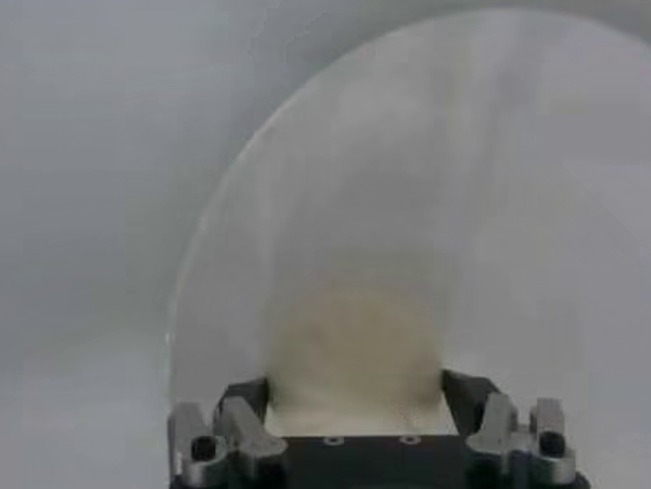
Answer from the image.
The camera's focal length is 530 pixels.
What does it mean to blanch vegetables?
Boil briefly, then cool quickly
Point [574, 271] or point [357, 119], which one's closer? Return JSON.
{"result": "point [357, 119]"}
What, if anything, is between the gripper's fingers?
A blurry, rounded, cream-colored object is between the fingers, and it seems to be held by them.
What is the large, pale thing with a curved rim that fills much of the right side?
It looks like a large round plate.
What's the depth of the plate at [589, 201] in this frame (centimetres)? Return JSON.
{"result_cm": 25.4}
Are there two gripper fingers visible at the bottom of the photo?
Yes, two fingers
